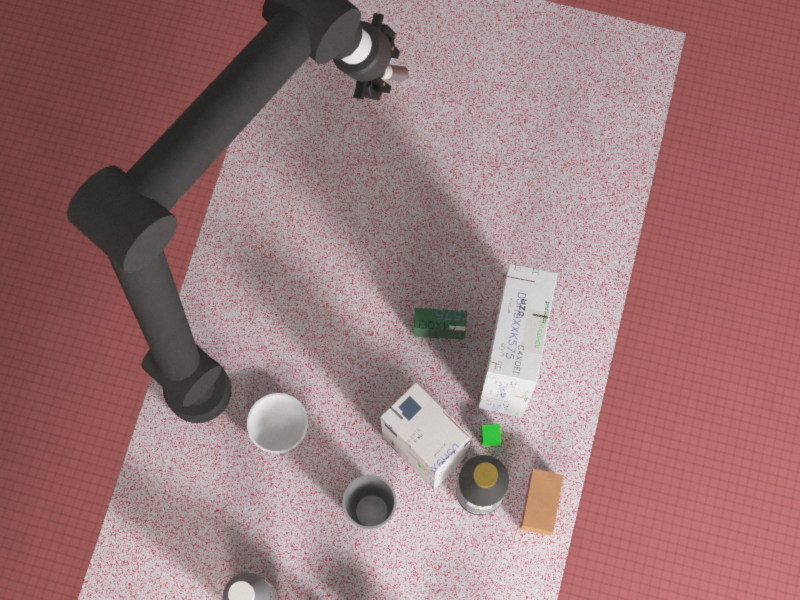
The box seen at <518, 340> lies at roughly 1.56 m from the camera.
The distance from the camera to the battery seen at <395, 73> is 1.48 m.
The scene depth at pixel <357, 521> is 1.66 m.
The 3D distance between the box seen at <518, 340> and the battery seen at <395, 73> comes to 0.36 m.
From where the picture was taken, pixel <252, 576> is about 1.56 m away.
Pixel <762, 188> is more remote from the camera than pixel <290, 443> by 1.03 m.
Judging by eye, pixel <7, 372> is 2.66 m from the camera.
